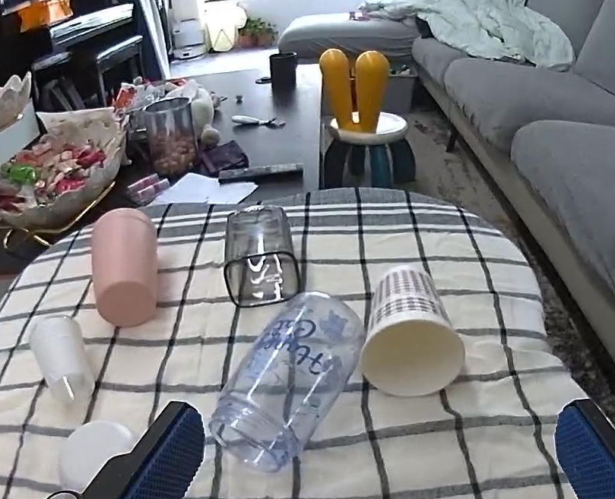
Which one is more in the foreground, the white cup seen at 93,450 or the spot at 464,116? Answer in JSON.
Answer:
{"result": "white cup seen at 93,450"}
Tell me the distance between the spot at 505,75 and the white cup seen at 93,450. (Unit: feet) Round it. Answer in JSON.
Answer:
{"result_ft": 5}
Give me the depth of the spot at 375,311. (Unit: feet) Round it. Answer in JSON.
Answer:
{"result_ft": 1}
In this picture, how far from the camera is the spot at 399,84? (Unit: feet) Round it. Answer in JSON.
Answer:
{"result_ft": 7}
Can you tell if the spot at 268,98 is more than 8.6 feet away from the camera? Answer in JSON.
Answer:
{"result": false}
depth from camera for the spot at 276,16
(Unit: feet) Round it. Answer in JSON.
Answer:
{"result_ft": 14}
